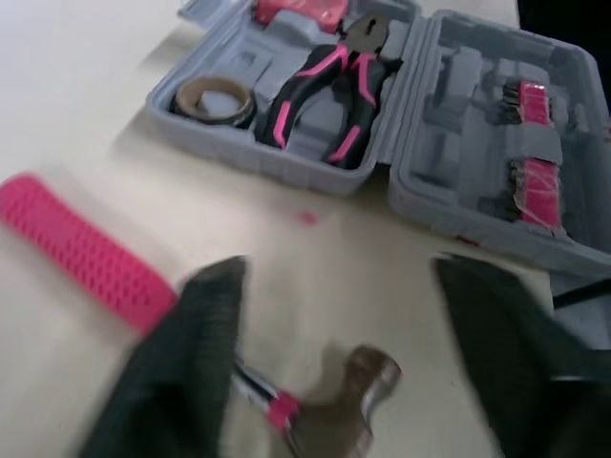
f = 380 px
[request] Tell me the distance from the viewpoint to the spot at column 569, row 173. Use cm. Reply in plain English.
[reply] Measured from the camera, the spot at column 569, row 173 is 20.6 cm away.
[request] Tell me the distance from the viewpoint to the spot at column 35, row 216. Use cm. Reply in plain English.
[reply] Measured from the camera, the spot at column 35, row 216 is 14.2 cm away.
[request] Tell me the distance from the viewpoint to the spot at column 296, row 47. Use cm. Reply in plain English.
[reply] Measured from the camera, the spot at column 296, row 47 is 22.8 cm away.
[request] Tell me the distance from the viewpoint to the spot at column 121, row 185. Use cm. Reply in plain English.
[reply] Measured from the camera, the spot at column 121, row 185 is 16.5 cm away.
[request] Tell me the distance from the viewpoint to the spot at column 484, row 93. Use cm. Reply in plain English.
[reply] Measured from the camera, the spot at column 484, row 93 is 23.6 cm away.
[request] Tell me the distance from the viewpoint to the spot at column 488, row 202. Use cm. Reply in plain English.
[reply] Measured from the camera, the spot at column 488, row 202 is 18.6 cm away.
